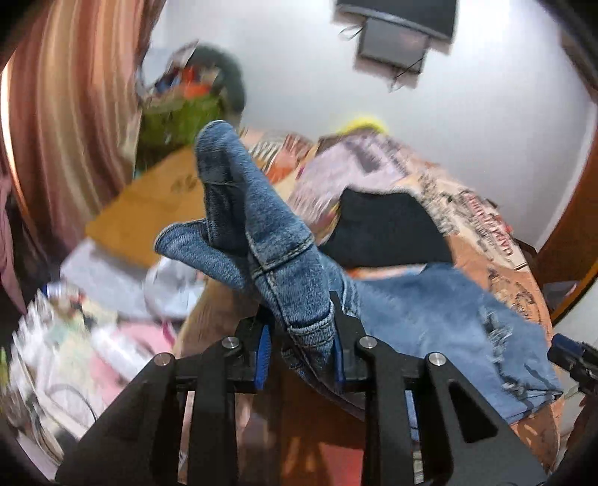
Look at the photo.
Question: Give a pixel on the blue jeans, and its distance along the optical axis in inches.
Answer: 448,318, 8.6 inches

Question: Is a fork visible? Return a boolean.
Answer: False

Question: Where in the image do you see a patterned bedspread, and how far from the camera (in inches)?
Answer: 485,232, 18.9 inches

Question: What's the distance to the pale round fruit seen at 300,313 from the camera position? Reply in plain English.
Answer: I don't see any pale round fruit in this image.

